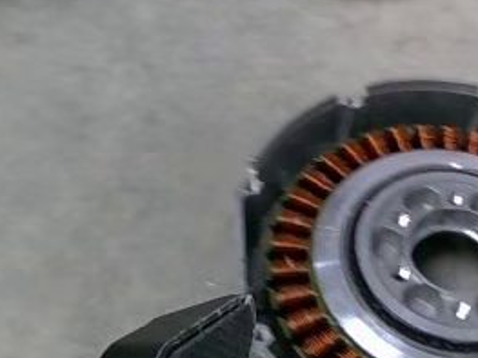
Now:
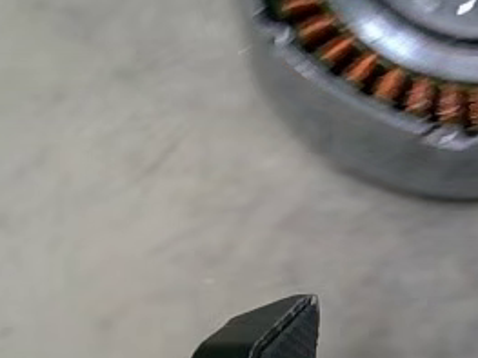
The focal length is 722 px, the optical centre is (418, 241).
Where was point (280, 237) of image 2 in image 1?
out of view
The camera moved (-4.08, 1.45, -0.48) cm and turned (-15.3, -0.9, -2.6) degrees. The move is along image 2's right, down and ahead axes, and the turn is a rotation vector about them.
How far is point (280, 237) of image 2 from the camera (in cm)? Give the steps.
Same point in image 1: out of view, so can't triangulate
Depth ≈ 13.2 cm
